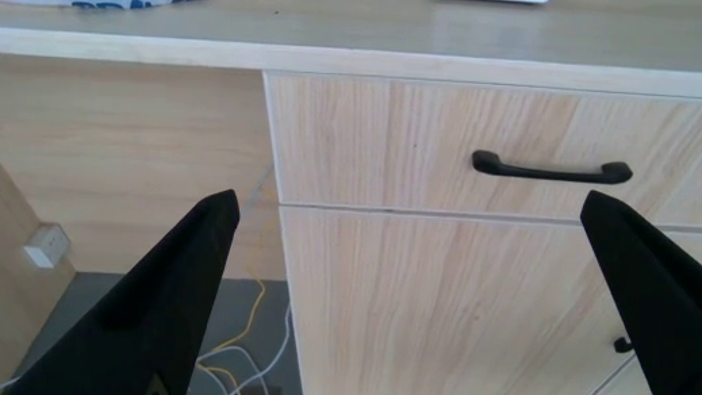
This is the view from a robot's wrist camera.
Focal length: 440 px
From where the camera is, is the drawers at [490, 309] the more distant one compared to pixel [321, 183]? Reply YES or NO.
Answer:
YES
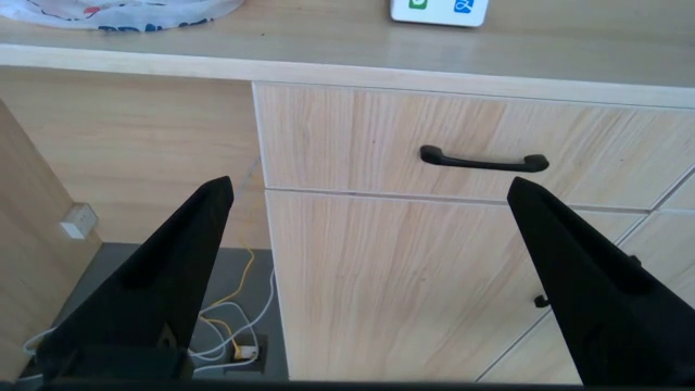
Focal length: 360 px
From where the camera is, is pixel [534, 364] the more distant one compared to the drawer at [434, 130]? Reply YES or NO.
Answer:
YES
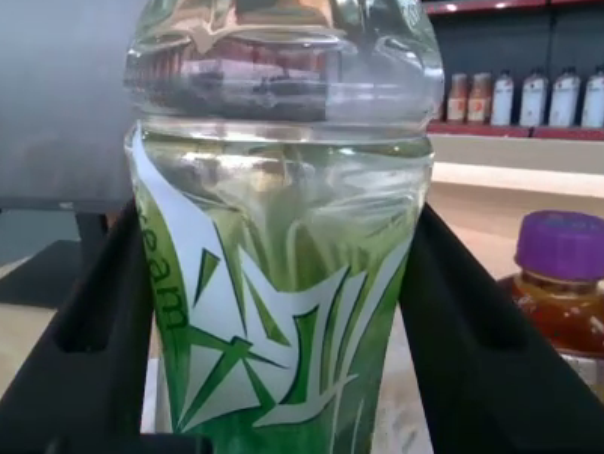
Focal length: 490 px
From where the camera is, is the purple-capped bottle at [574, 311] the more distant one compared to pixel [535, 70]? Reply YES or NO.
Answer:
NO
